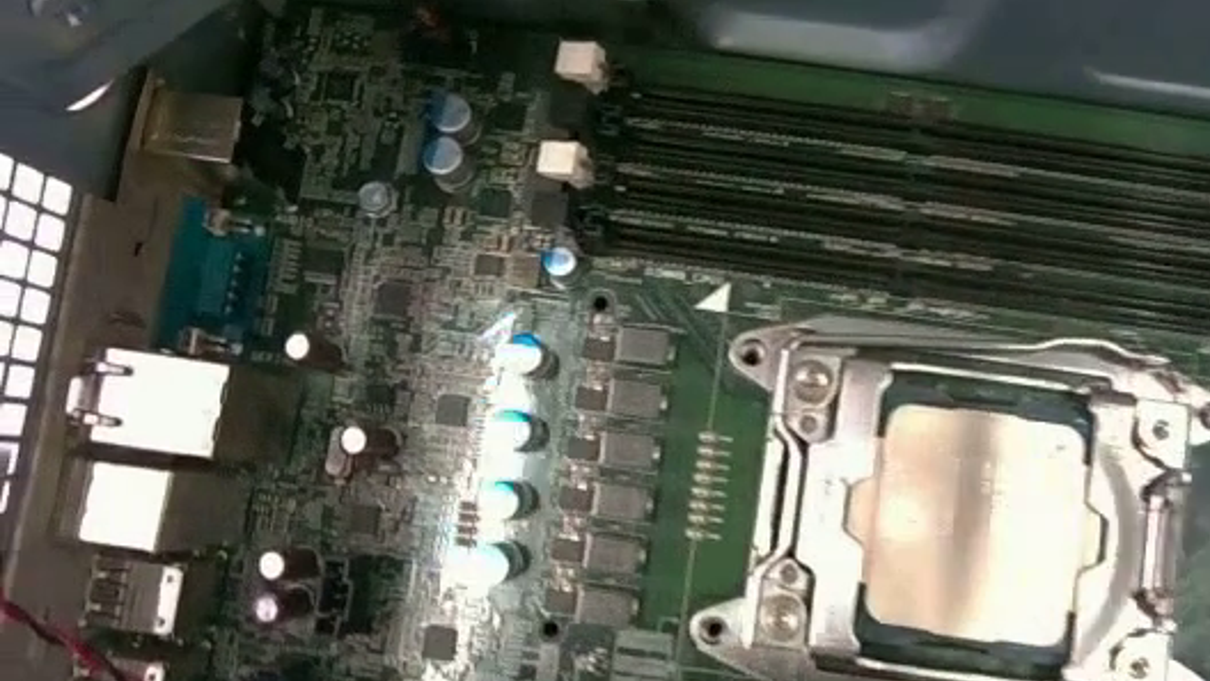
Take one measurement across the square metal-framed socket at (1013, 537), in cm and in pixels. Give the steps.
Actual size ≈ 8.5 cm
Endpoints: (756, 517), (1181, 551)
Apparent size = √((1181 − 756)² + (551 − 517)²) = 426 px
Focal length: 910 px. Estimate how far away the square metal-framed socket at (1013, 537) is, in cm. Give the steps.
Distance from the camera = focal length × actual size / apparent size = 910 × 8.5 / 426 = 18.2 cm
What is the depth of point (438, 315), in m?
0.190
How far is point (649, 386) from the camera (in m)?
0.181
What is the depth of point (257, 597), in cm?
17.2
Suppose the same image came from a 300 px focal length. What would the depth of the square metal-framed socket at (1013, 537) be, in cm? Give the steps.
Distance from the camera = focal length × actual size / apparent size = 300 × 8.5 / 426 = 6.0 cm
